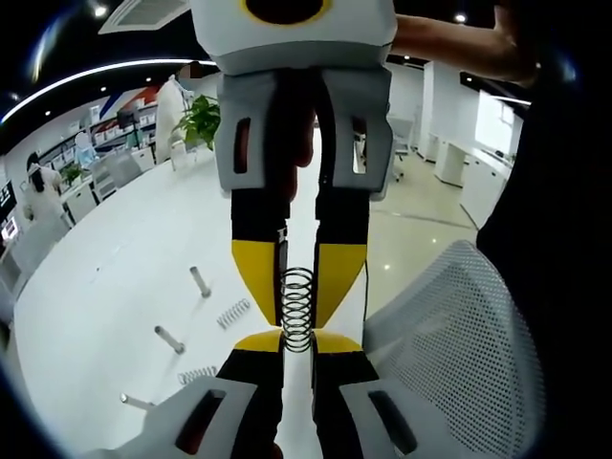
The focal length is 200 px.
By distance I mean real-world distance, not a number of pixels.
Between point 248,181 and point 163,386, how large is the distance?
0.274m

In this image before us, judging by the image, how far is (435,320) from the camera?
15.6 centimetres

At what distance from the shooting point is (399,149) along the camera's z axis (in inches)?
98.24

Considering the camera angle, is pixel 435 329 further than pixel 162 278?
No

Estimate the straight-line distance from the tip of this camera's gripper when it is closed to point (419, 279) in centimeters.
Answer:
14.4

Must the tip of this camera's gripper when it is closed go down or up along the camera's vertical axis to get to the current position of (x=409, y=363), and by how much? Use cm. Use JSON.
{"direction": "down", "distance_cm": 8.3}

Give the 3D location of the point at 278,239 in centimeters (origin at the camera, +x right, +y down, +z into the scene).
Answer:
(-1.0, 0.0, 8.9)

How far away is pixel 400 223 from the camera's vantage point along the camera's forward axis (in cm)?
186.8

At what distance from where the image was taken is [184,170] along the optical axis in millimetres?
823

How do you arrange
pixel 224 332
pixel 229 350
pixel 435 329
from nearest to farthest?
1. pixel 435 329
2. pixel 229 350
3. pixel 224 332

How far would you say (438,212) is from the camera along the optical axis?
6.638 ft

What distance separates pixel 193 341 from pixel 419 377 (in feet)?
0.922

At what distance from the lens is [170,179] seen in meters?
0.743

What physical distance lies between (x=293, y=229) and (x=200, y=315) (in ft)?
0.809

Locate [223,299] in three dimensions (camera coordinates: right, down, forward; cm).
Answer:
(-11.7, 9.2, 28.0)

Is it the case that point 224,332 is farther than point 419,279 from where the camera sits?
Yes

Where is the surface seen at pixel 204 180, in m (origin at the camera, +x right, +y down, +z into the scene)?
(-0.365, -0.219, 0.680)

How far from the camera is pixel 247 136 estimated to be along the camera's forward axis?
0.081 metres

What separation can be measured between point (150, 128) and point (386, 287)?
5776mm

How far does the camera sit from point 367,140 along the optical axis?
0.247 feet

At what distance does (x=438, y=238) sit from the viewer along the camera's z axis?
164.9cm

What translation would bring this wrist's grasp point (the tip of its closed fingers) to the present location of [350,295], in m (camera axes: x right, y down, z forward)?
(0.070, 0.027, 0.171)

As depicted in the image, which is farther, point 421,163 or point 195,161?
point 421,163

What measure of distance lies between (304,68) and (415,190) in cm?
295.3

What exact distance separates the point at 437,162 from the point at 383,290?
2.867m

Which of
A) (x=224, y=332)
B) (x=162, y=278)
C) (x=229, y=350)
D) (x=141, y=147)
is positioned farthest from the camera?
(x=141, y=147)

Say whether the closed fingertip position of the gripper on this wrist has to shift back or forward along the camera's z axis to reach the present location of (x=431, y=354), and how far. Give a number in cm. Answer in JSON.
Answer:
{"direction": "forward", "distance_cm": 3.3}
